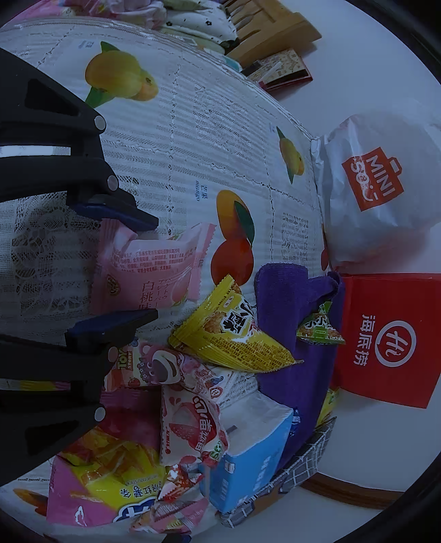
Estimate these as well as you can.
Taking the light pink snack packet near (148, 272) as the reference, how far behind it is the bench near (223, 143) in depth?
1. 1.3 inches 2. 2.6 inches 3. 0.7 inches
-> 2.
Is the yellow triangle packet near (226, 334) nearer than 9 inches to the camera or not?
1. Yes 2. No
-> 1.
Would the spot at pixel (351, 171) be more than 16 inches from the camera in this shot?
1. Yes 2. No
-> 2.
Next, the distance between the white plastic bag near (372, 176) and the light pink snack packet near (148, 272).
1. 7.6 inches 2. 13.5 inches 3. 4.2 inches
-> 2.
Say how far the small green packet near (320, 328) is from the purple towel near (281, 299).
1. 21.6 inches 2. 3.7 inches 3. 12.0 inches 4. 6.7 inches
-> 2.
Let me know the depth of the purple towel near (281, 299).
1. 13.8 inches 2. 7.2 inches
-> 2.
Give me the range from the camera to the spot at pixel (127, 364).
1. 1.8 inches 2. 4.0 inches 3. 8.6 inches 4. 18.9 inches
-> 2.
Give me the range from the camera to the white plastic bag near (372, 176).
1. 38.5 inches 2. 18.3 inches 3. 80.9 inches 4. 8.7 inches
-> 4.
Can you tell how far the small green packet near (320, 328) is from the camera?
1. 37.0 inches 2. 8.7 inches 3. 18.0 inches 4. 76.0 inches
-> 2.
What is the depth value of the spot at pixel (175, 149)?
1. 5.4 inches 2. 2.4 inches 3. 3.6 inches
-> 1.
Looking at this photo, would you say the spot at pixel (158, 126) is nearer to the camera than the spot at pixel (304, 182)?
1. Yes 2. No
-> 1.
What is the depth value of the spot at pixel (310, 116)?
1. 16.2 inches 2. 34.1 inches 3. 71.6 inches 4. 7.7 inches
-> 1.
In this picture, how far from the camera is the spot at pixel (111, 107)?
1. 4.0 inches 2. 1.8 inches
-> 1.
